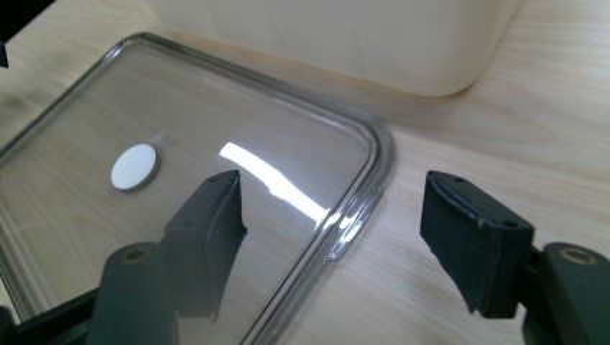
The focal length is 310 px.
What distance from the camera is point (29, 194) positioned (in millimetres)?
245

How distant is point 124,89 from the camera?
27.7cm

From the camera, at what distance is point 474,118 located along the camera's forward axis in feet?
0.538

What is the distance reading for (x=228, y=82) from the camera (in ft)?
0.774

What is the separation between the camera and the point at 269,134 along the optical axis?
0.654ft

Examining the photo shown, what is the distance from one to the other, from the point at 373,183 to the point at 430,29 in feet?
0.248

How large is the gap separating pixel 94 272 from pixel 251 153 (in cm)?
11.9

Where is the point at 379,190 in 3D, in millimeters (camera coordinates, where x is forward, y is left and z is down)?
(160, -38, 9)

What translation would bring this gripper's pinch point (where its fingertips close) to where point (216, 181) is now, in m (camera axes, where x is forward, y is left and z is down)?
(-0.020, 0.035, -0.004)

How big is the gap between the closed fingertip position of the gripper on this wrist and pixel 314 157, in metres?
0.070

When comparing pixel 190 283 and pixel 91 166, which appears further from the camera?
pixel 91 166

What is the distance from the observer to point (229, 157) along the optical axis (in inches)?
7.88

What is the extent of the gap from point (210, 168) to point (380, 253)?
11.7cm

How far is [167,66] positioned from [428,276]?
0.857 ft

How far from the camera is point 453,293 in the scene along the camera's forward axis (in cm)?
12.7

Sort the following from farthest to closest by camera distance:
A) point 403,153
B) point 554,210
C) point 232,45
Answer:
point 232,45 > point 403,153 > point 554,210

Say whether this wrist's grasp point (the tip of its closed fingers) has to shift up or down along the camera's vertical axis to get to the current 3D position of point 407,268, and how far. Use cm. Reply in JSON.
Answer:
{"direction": "down", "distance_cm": 3.6}

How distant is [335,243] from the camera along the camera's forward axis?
0.152 metres

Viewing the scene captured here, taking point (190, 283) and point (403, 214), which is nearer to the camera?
point (190, 283)

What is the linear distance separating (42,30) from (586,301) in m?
0.577

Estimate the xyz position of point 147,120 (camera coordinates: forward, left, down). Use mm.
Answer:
(245, 124, -41)

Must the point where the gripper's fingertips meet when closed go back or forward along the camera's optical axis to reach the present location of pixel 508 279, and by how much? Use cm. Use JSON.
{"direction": "back", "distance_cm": 4.3}

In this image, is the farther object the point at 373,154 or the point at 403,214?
the point at 373,154

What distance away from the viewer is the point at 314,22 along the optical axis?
171 millimetres

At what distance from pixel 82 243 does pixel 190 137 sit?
98 mm

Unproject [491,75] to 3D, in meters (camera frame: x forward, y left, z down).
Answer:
(0.174, -0.105, -0.054)

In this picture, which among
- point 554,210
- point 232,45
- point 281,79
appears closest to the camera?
point 554,210
